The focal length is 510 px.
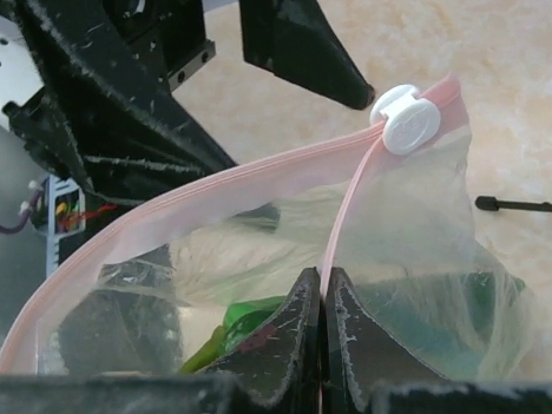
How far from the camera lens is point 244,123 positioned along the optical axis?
0.605 meters

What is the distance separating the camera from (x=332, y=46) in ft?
0.812

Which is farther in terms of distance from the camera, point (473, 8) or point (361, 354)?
point (473, 8)

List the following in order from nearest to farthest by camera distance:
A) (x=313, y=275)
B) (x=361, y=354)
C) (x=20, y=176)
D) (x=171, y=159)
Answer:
(x=361, y=354) → (x=313, y=275) → (x=171, y=159) → (x=20, y=176)

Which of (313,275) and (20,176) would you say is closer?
(313,275)

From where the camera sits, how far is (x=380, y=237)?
0.150 metres

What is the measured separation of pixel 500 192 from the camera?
479 mm

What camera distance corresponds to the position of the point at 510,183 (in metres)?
0.482

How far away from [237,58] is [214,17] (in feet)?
0.304

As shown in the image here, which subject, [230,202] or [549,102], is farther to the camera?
[549,102]

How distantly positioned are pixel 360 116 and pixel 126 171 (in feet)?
1.287

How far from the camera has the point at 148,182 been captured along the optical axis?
218 millimetres

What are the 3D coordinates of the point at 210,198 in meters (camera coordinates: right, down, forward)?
(-0.017, -0.002, 0.142)

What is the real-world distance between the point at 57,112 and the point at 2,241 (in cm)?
46.9

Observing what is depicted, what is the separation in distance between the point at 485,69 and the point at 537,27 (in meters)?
0.088

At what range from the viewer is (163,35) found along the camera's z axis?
0.791 feet

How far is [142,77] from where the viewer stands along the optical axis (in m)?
0.186

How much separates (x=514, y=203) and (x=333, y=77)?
273mm

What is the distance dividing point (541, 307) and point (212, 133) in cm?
39.7

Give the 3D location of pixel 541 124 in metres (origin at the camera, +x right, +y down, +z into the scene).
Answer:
(0.278, -0.087, 0.503)

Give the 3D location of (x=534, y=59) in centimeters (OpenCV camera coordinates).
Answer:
(29.3, -16.7, 54.5)

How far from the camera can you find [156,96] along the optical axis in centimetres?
18.9

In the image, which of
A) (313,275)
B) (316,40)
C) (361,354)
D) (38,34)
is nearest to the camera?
(361,354)
